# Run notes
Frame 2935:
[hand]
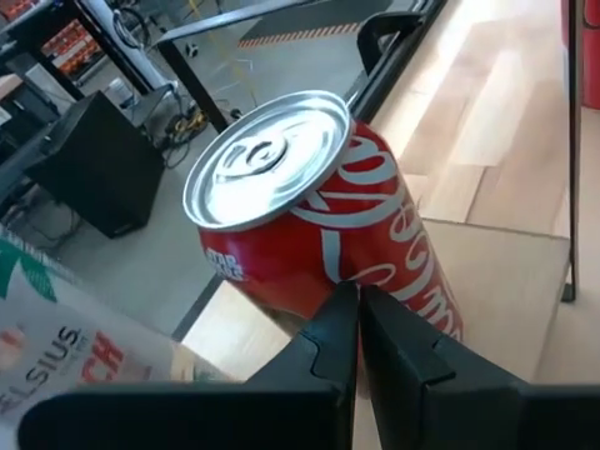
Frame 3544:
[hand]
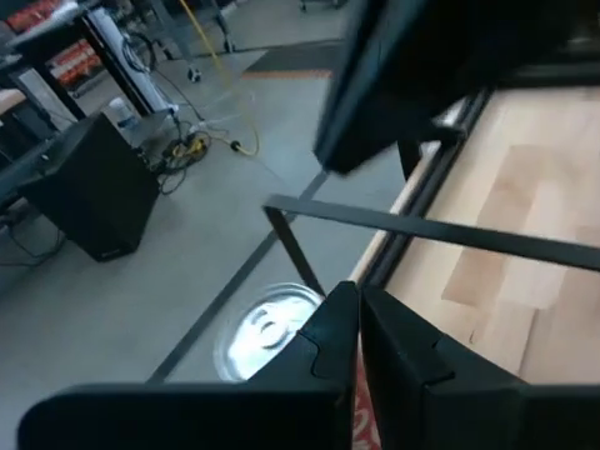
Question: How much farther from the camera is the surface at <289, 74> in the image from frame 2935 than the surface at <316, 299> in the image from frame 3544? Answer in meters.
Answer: 2.36 m.

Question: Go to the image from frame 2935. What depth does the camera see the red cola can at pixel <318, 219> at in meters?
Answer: Around 0.10 m.

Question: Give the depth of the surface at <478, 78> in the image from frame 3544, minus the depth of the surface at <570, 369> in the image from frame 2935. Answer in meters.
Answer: -0.08 m.

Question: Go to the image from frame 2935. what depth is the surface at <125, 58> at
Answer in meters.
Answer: Around 2.92 m.

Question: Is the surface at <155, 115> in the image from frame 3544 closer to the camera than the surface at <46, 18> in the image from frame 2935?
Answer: No.

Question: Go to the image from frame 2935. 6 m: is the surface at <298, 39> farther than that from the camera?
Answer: No.

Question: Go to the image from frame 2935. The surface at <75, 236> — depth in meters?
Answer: Around 2.50 m.

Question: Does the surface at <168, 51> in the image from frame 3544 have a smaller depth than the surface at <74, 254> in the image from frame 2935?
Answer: No.

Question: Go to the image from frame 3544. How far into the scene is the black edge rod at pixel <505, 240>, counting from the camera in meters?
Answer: Around 0.15 m.

